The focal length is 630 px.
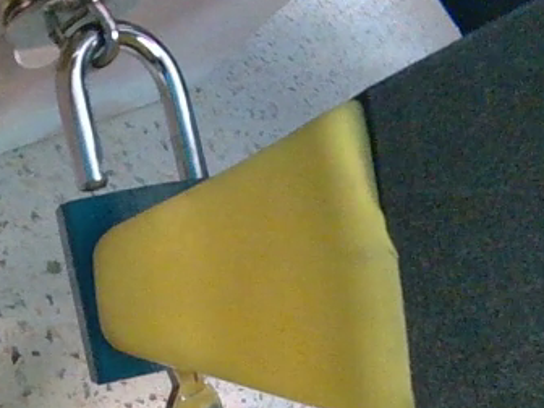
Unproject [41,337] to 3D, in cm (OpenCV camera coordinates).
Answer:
(-4.5, 2.6, 11.8)

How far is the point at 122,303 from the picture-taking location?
0.272 ft

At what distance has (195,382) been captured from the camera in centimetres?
8.9

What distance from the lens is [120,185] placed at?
158 millimetres

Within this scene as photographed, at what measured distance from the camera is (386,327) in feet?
0.217

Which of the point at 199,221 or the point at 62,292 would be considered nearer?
the point at 199,221

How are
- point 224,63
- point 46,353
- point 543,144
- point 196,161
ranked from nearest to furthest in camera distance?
point 543,144, point 196,161, point 46,353, point 224,63

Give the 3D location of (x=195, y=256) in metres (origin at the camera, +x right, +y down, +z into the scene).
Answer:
(-0.010, 0.006, 0.077)

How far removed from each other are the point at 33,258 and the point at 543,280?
9.8 centimetres

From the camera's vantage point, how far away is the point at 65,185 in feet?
0.470

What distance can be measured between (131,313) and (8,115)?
2.16 inches

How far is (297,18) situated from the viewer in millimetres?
313

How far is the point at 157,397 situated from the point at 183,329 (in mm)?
62

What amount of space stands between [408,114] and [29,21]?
0.160 feet

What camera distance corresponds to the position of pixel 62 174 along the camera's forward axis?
145 millimetres

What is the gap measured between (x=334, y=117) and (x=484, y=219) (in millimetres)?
18

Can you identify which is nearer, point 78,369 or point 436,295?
point 436,295

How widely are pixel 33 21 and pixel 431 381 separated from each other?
0.212ft

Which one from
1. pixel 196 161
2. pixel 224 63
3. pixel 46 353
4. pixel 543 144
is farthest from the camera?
pixel 224 63

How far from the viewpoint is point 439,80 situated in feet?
0.221

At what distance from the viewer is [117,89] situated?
15.3 cm

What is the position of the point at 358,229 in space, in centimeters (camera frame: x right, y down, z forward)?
(0.9, 0.3, 6.7)

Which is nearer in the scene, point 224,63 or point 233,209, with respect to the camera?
point 233,209
